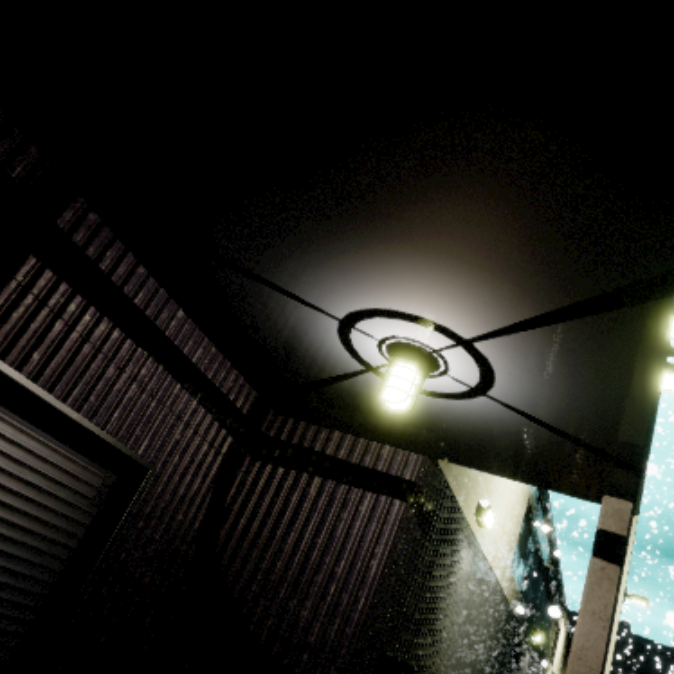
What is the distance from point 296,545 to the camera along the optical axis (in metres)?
6.17

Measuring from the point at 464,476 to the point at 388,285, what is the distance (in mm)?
4729

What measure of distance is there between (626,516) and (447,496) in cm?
245

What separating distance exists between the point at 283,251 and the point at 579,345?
1934mm

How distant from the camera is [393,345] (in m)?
4.39

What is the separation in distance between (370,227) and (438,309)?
2.53 feet

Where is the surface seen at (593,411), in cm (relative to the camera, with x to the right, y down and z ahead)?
(176, 51, 405)

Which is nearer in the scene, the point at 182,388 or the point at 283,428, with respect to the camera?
the point at 182,388

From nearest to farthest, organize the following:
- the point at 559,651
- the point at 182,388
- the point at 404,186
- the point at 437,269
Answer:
the point at 404,186, the point at 437,269, the point at 182,388, the point at 559,651

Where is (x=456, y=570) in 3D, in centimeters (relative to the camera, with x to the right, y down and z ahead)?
(167, 325, 816)

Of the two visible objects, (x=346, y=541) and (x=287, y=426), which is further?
(x=287, y=426)

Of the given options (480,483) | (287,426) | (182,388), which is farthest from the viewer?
(480,483)

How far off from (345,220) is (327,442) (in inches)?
154

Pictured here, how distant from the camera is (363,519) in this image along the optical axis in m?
6.08

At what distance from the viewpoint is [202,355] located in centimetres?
588

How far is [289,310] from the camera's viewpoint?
4607 millimetres

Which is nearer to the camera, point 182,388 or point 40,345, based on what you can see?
point 40,345

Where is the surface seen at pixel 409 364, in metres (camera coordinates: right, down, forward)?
(0.54, 0.20, 4.30)

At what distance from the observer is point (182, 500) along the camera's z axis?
5962 millimetres

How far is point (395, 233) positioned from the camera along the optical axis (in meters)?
3.25

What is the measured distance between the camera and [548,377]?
390 centimetres

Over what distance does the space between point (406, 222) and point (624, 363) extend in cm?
154

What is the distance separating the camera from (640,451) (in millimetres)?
4262
